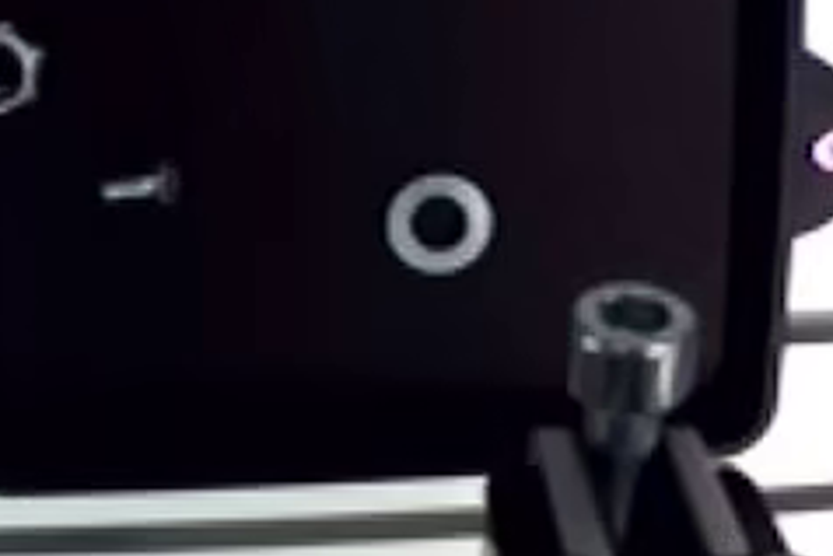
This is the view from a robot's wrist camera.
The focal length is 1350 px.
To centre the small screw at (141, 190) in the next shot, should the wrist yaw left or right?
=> left
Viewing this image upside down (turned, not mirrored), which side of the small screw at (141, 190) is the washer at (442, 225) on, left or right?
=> left
